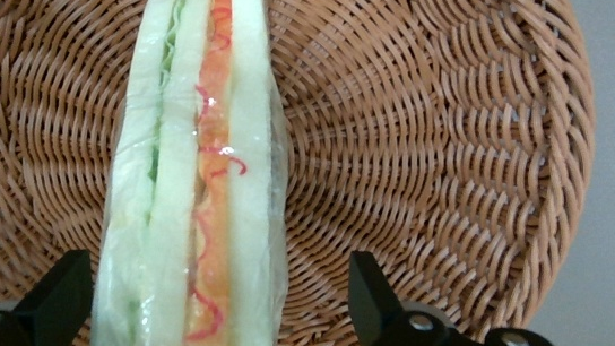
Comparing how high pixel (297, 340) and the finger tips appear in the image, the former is lower.
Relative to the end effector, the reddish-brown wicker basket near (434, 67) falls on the right.
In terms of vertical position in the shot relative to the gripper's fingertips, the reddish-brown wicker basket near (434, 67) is further up.
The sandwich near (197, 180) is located 4.8 centimeters from the end effector's fingertips.
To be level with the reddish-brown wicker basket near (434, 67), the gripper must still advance 5.2 centimeters.
